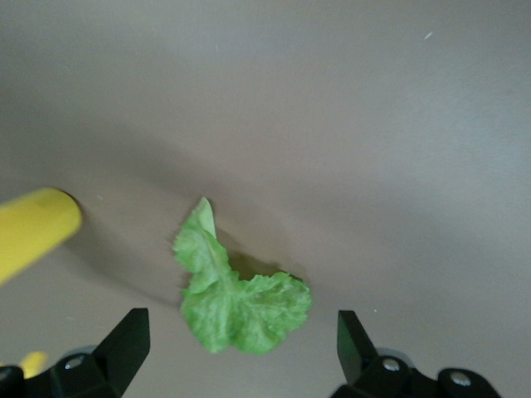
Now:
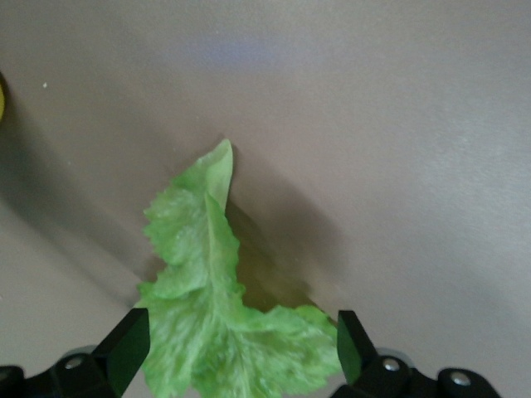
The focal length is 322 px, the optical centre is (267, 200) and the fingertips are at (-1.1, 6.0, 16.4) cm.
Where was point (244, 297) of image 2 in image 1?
[239, 277]
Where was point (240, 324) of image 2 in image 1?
[241, 292]
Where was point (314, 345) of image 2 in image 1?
[290, 294]
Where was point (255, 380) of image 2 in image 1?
[266, 328]
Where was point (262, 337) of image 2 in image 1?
[260, 300]
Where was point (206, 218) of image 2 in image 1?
[206, 242]
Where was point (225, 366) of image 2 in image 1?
[244, 324]
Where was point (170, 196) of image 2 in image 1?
[184, 236]
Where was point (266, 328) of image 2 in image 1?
[256, 290]
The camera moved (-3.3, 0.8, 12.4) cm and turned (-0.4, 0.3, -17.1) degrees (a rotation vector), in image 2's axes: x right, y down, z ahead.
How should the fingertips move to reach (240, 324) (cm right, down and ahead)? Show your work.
Match in image 1: (241, 292)
Lens distortion: small
Without the rotation = (241, 292) rotated by (0.4, -0.3, 17.1) degrees = (214, 278)
Shift in y = 278 - 324 = -46 px
Pixels from centre = 278 - 200 = 78 px
Depth = (focal length * move down - pixels from centre * move ahead) / shift = (322 * 0.8 - 78 * 12.4) / (-46) = (257.6 - 967.2) / (-46) = -709.6 / (-46) = 15.4 cm
Right of the camera = (x - centre x) * depth / focal length = (240 - 267) * 15.4 / 322 = -1.3 cm
Down from the camera = (y - centre y) * depth / focal length = (324 - 200) * 15.4 / 322 = 5.9 cm
Offset = (right, down, depth) - fingertips = (-1.3, 5.9, 15.4) - (-1.1, 6.0, 16.4) = (-0.2, -0.1, -1.0) cm
Would closing now pinch that exact spot? yes
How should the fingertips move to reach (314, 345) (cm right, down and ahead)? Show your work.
Match in image 1: (290, 294)
Lens distortion: small
Without the rotation = (290, 294) rotated by (0.4, -0.3, 17.1) degrees = (260, 294)
Shift in x = 260 - 314 = -54 px
Pixels from centre = 260 - 267 = -7 px
Depth = (focal length * move right - pixels from centre * move ahead) / shift = (322 * (-3.3) - (-7) * 12.4) / (-54) = (-1062.6 - (-86.8)) / (-54) = -975.8 / (-54) = 18.1 cm
Right of the camera = (x - centre x) * depth / focal length = (314 - 267) * 18.1 / 322 = 2.6 cm
Down from the camera = (y - centre y) * depth / focal length = (345 - 200) * 18.1 / 322 = 8.2 cm
Offset = (right, down, depth) - fingertips = (2.6, 8.2, 18.1) - (-1.1, 6.0, 16.4) = (3.7, 2.2, 1.7) cm
Would closing now pinch that exact spot? no
